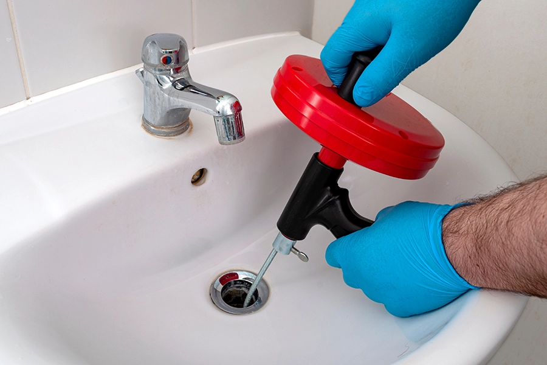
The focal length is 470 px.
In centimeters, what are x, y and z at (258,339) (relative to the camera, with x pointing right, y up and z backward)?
(-2, -17, -52)

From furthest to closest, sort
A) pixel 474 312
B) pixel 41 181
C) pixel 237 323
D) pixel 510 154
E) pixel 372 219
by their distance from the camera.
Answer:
pixel 510 154, pixel 372 219, pixel 237 323, pixel 41 181, pixel 474 312

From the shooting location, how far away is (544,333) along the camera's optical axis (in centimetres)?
92

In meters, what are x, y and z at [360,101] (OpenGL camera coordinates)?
(0.08, 0.07, -0.43)

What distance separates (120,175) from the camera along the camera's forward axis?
0.48 meters

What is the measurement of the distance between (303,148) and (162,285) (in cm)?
26

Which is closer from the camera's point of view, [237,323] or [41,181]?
[41,181]

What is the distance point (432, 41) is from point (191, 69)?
0.34m

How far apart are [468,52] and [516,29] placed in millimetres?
77

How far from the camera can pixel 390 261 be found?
46 centimetres

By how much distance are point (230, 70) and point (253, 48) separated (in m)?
0.07

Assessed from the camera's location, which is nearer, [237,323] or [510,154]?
[237,323]

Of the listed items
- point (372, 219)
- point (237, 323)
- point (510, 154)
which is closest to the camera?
point (237, 323)

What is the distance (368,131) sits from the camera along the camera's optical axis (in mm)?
410

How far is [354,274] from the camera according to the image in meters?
0.50

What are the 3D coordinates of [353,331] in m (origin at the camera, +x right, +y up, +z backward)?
(0.09, -0.16, -0.51)

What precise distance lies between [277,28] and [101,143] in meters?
0.38

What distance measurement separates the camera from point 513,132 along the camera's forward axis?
0.78 metres

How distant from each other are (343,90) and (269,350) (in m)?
0.28

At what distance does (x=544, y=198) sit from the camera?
1.14 ft

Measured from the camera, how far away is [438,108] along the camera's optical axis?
65 cm

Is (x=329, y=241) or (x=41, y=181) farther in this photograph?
(x=329, y=241)

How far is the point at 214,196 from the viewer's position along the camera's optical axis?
0.58 meters
